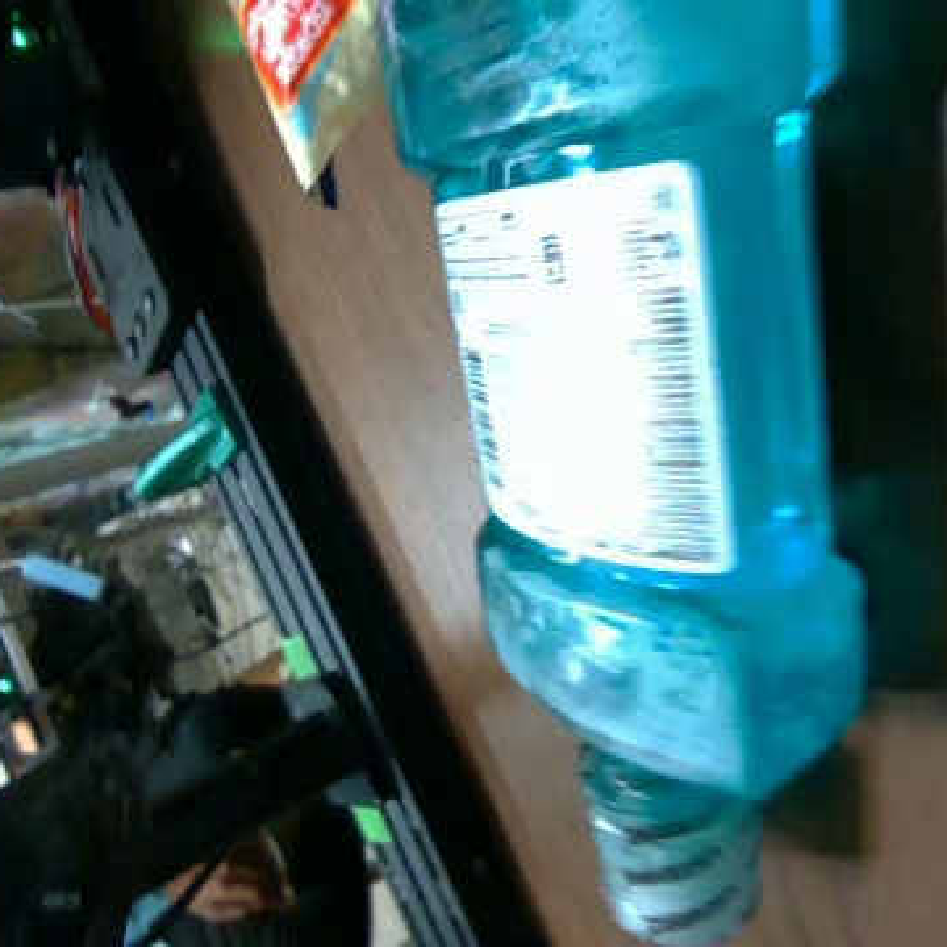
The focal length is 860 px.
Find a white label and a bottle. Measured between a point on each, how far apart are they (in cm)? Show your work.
White label: at (572, 253), depth ~ 11.6 cm
Bottle: at (601, 117), depth ~ 10.6 cm
Offset across the image ~ 1.5 cm
Depth offset = 11.6 - 10.6 = 1.0 cm
Total distance = sqrt(offset across the image**2 + depth offset**2) = sqrt(1.5**2 + 1.0**2) = 1.8 cm
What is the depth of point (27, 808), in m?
0.076
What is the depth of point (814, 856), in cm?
16.9
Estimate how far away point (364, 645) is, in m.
0.272
